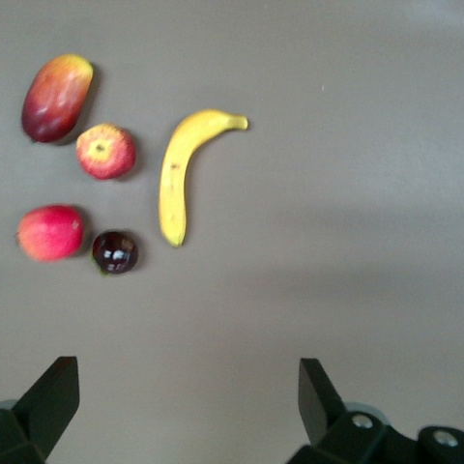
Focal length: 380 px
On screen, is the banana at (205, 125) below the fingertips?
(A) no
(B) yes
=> (A)
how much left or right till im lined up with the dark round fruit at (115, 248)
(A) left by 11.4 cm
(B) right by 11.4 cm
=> (A)
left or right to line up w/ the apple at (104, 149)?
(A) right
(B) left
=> (B)
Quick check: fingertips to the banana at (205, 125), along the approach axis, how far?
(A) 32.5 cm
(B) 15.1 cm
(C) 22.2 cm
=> (A)
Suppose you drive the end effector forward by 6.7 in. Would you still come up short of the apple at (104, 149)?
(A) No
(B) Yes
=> (B)
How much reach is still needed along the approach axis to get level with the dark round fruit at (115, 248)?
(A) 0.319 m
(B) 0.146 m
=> (A)
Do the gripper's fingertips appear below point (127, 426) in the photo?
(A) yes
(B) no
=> (B)
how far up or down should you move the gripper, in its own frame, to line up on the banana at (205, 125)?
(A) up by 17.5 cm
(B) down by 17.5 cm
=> (A)
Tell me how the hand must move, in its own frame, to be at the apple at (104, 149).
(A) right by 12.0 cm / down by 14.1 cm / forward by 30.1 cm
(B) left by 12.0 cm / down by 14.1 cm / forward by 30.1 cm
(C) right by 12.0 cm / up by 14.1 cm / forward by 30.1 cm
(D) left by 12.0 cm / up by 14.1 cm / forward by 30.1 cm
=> (D)
